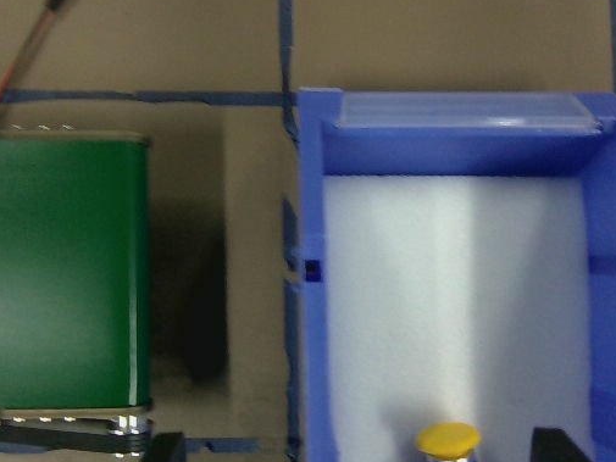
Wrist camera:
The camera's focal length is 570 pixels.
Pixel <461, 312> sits 0.362 m from the camera.
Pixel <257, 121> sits 0.399 m from the camera.
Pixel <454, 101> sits 0.348 m from the camera.
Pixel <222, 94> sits 0.399 m from the camera.
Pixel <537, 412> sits 0.359 m from the camera.
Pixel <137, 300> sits 0.324 m from the camera.
